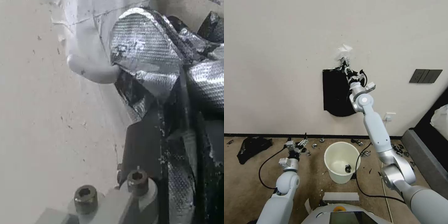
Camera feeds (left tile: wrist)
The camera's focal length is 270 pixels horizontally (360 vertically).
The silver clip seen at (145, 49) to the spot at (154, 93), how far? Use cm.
~1.5 cm
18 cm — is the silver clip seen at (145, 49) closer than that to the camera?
Yes
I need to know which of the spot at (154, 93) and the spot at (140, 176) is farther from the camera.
The spot at (154, 93)
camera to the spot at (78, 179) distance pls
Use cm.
~26.5 cm
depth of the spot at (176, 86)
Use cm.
~11.2 cm
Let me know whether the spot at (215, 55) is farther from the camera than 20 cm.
No
